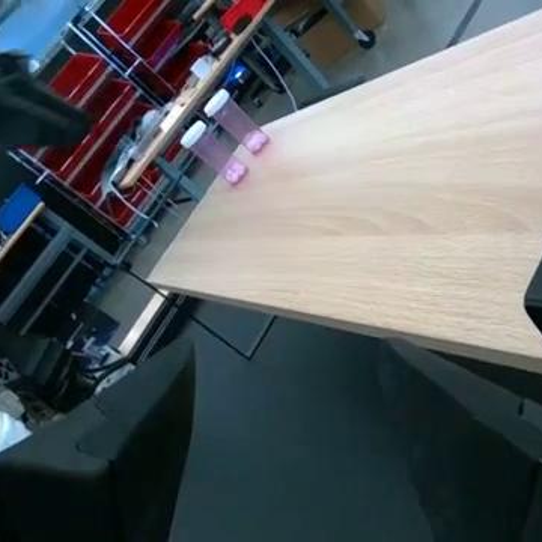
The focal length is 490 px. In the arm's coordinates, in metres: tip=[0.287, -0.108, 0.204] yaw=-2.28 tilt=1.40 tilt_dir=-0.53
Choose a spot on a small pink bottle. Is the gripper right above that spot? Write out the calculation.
Small pink bottle: pixel (223, 110)
Going straight down, the gripper lands at: (462, 487)
Gap right in the image: about -0.055 m
Gap up in the image: about 0.365 m
Image right, in the arm's axes = (cos(yaw), sin(yaw)) = (cos(-2.28), sin(-2.28)) = (-0.651, -0.759)
Image up, in the arm's axes = (-sin(yaw), cos(yaw)) = (0.759, -0.651)
Move = gap right * image right + gap up * image up = -0.055 * (-0.651, -0.759) + 0.365 * (0.759, -0.651) = (0.313, -0.196) m
Goal = tip + move = (0.287, -0.108) + (0.313, -0.196) = (0.600, -0.304) m
Length of the move = sqrt(0.313^2 + (-0.196)^2) = 0.369 m
Lined up (within 0.02 m)? 0.369 >= 0.02, so no
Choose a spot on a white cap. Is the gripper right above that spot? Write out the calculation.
White cap: pixel (199, 127)
Going straight down, the gripper lands at: (462, 487)
Gap right in the image: about -0.077 m
Gap up in the image: about 0.353 m
Image right, in the arm's axes = (cos(yaw), sin(yaw)) = (cos(-2.28), sin(-2.28)) = (-0.651, -0.759)
Image up, in the arm's axes = (-sin(yaw), cos(yaw)) = (0.759, -0.651)
Move = gap right * image right + gap up * image up = -0.077 * (-0.651, -0.759) + 0.353 * (0.759, -0.651) = (0.318, -0.171) m
Goal = tip + move = (0.287, -0.108) + (0.318, -0.171) = (0.605, -0.279) m
Length of the move = sqrt(0.318^2 + (-0.171)^2) = 0.361 m
Lined up (within 0.02 m)? 0.361 >= 0.02, so no
